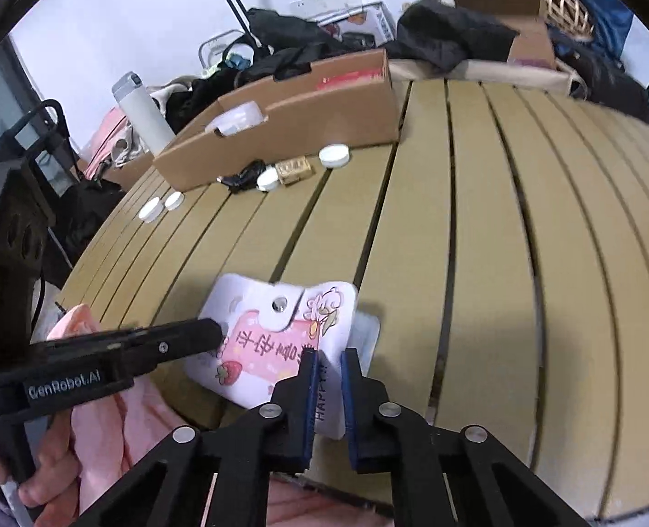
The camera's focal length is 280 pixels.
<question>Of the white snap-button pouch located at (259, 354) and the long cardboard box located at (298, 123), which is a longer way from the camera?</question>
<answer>long cardboard box</answer>
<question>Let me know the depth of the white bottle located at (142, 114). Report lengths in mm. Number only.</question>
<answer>411</answer>
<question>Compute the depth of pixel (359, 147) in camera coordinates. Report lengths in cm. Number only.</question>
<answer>28.0</answer>
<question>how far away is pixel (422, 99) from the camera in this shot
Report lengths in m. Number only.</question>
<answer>0.332</answer>
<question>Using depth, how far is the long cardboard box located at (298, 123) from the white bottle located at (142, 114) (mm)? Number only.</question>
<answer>388</answer>
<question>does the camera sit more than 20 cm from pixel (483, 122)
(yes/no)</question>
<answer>yes</answer>
